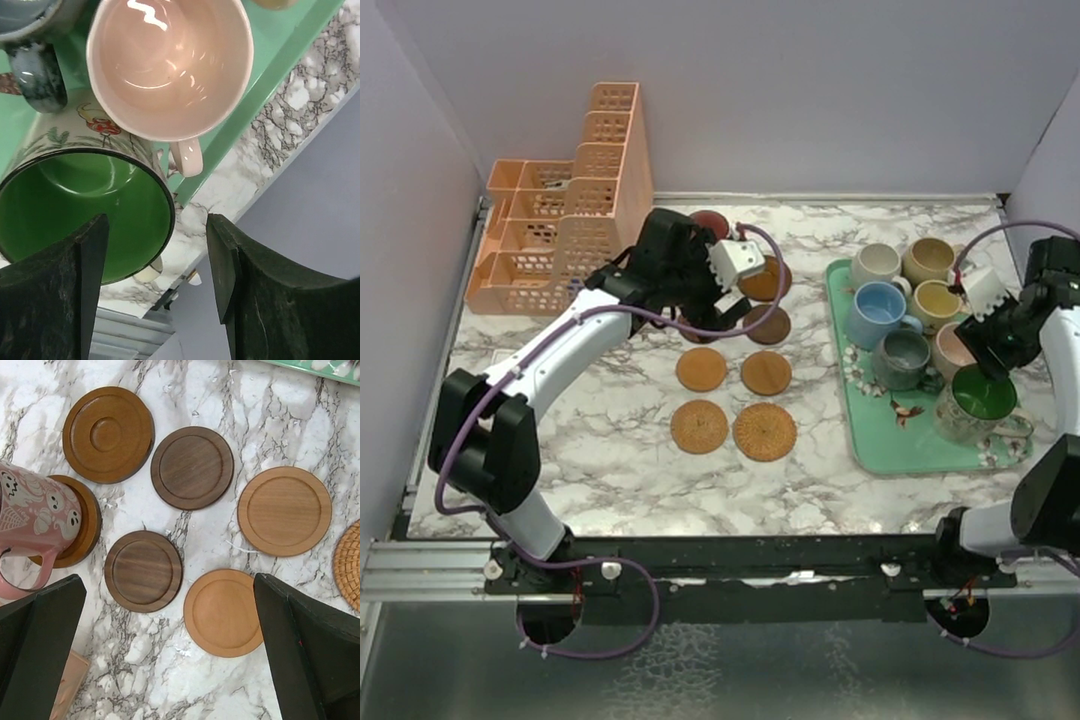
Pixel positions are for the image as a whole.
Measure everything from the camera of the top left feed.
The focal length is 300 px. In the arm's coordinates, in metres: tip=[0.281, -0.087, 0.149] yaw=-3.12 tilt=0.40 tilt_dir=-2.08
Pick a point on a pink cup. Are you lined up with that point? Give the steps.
Pink cup: at (169, 64)
Spot straight below the gripper: (128, 127)
Offset right in the picture ≈ 0.034 m
Offset up in the picture ≈ 0.053 m
Picture right, in the arm's axes = (cos(yaw), sin(yaw)) = (cos(-3.12), sin(-3.12)) = (-1.000, -0.022)
Picture up, in the arm's axes = (-sin(yaw), cos(yaw)) = (0.022, -1.000)
Move = offset right × picture right + offset up × picture up = 0.034 × (-1.000, -0.022) + 0.053 × (0.022, -1.000) = (-0.033, -0.054) m
New position = tip + move = (0.281, -0.087) + (-0.033, -0.054) = (0.248, -0.141) m
Distance to move = √((-0.033)² + (-0.054)²) = 0.063 m
Lined up (within 0.02 m)? 0.063 ≥ 0.02, so no
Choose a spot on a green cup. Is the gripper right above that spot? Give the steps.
Green cup: at (79, 209)
Spot straight below the gripper: (128, 127)
Offset right in the picture ≈ -0.047 m
Offset up in the picture ≈ -0.045 m
Picture right, in the arm's axes = (cos(yaw), sin(yaw)) = (cos(-3.12), sin(-3.12)) = (-1.000, -0.022)
Picture up, in the arm's axes = (-sin(yaw), cos(yaw)) = (0.022, -1.000)
Move = offset right × picture right + offset up × picture up = -0.047 × (-1.000, -0.022) + (-0.045) × (0.022, -1.000) = (0.046, 0.046) m
New position = tip + move = (0.281, -0.087) + (0.046, 0.046) = (0.327, -0.041) m
Distance to move = √(0.046² + 0.046²) = 0.065 m
Lined up (within 0.02 m)? 0.065 ≥ 0.02, so no
